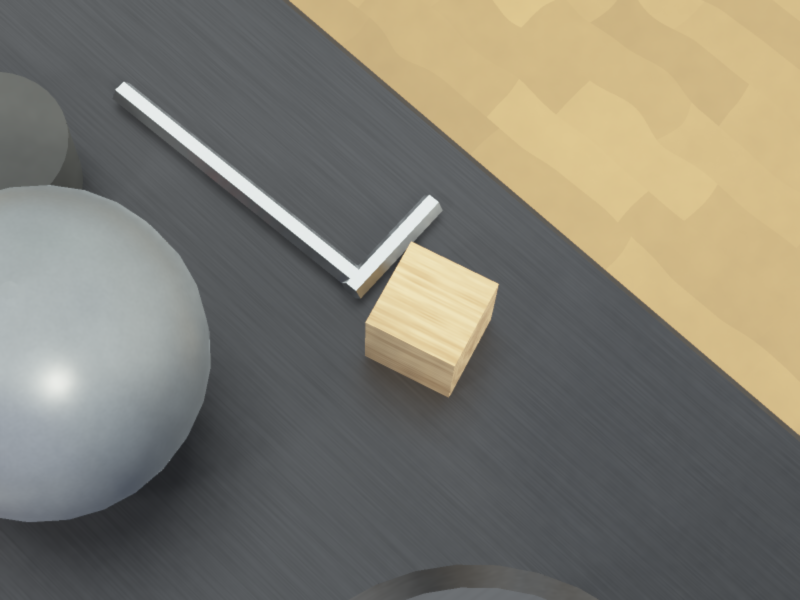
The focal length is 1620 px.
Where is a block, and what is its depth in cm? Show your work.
Position in the image: (429, 319)
Endpoints: (402, 373), (456, 264)
Apparent size = sqrt((456 - 402)^2 + (373 - 264)^2) = 122 px
Physical size: about 2.8 cm
Depth = focal length * physical size / apparent size = 1620 * 2.8 / 122 = 37.2 cm
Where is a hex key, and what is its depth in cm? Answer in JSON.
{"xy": [274, 210], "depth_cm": 36.7}
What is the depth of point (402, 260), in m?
0.346
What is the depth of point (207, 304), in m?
0.363
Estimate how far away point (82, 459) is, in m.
0.298
